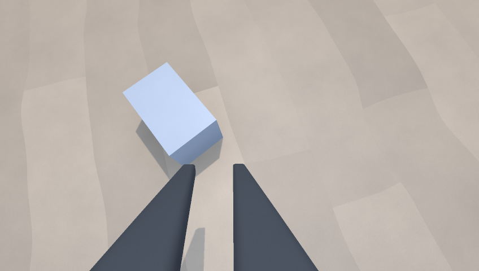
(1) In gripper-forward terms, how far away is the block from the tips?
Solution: ~0.048 metres
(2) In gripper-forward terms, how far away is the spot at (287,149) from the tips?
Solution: ~0.053 metres
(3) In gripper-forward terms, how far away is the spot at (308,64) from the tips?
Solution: ~0.115 metres
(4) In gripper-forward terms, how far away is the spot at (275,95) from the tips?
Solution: ~0.092 metres
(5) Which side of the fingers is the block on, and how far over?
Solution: left by 0.029 metres
